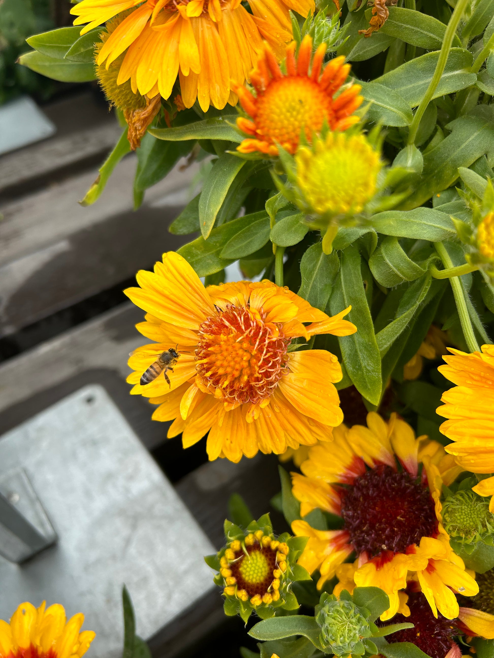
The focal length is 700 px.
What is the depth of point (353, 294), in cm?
18.8
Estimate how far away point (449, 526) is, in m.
0.18
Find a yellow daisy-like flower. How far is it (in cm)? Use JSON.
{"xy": [236, 362], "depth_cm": 18.5}
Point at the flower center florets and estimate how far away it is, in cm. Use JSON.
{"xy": [240, 355], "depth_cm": 18.5}
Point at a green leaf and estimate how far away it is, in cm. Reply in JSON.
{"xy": [362, 318], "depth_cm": 18.7}
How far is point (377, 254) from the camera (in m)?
0.19
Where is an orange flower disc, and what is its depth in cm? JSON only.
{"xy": [296, 100], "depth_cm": 15.1}
